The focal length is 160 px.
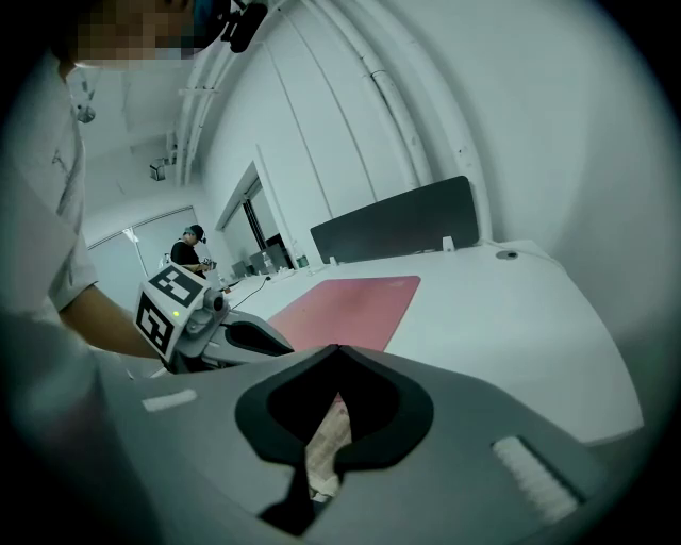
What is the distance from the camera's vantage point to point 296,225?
45.02 inches

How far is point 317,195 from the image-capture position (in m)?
0.928

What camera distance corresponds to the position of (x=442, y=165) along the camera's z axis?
51.7cm

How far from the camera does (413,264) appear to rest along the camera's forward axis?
1.831ft

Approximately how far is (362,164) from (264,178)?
2.780 feet

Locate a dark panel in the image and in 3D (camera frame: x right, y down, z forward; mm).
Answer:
(394, 229), at (220, -159, 635)

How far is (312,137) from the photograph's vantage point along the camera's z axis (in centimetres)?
77.6

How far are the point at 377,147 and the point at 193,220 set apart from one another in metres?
3.197

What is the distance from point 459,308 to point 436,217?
0.369 meters

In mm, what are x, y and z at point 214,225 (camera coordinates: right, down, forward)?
(-2257, -762, 2393)

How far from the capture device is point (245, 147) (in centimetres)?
113.7

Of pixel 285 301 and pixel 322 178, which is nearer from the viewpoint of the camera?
pixel 285 301

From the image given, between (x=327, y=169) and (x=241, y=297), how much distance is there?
1027 millimetres

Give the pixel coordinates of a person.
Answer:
(188, 247)

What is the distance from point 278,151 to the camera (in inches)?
37.65

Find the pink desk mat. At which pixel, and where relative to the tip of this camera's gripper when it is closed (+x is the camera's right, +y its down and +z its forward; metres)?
(356, 303), offset (0.053, 0.050, 0.344)

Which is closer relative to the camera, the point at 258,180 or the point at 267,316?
the point at 267,316

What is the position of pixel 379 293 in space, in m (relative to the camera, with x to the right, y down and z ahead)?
(0.113, 0.075, 0.461)

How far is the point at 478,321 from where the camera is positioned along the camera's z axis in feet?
0.736

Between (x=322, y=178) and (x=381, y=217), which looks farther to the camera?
(x=322, y=178)
